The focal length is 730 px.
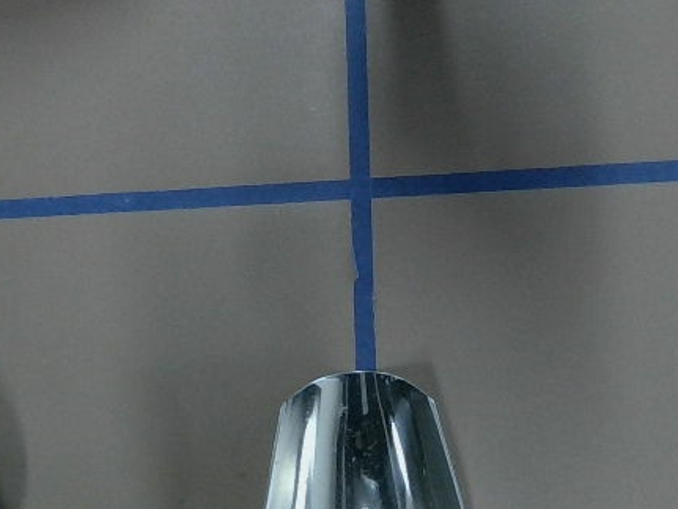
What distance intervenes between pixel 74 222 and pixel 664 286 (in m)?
0.293

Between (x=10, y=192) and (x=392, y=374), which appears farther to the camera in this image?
(x=10, y=192)

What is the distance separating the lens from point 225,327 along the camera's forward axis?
0.362 m

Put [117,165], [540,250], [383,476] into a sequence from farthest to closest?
[117,165]
[540,250]
[383,476]

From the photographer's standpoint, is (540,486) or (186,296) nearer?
(540,486)

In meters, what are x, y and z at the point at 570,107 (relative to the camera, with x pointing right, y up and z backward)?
(0.112, 0.071, -0.357)

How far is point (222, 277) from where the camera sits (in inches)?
14.36

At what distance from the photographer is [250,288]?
0.363m

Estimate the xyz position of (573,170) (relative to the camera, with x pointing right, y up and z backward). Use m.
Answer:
(0.113, 0.040, -0.354)

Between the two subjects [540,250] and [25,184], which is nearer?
[540,250]

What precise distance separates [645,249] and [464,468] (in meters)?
0.135

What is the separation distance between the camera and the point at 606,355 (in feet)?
1.123

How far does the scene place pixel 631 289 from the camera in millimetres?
345

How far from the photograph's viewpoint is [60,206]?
1.236ft

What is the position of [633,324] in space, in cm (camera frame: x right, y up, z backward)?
(13.9, -3.3, -34.3)

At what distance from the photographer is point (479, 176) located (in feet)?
1.174

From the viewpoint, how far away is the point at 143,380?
363 mm

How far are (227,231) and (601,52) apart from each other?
20.2cm

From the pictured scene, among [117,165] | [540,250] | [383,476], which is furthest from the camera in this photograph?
[117,165]

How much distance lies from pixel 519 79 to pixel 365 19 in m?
0.082

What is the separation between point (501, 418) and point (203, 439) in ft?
0.479

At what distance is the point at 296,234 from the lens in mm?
363

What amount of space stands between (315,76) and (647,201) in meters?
0.172
